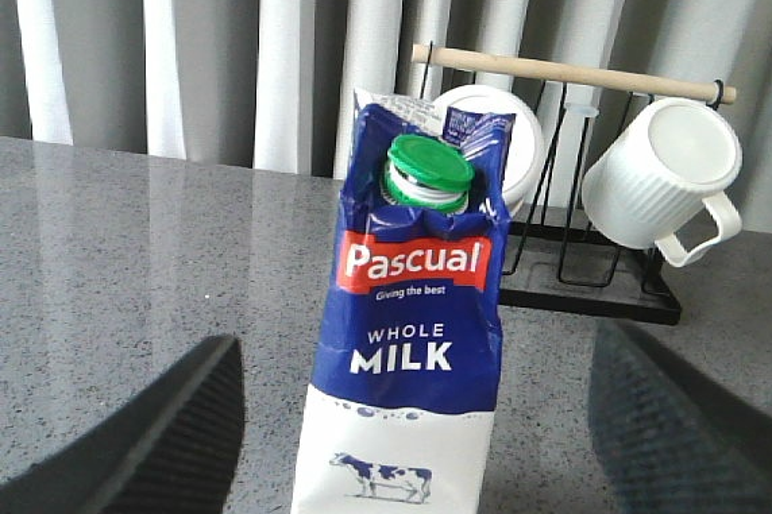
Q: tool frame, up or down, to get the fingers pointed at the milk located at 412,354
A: down
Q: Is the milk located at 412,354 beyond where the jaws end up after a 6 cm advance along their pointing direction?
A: yes
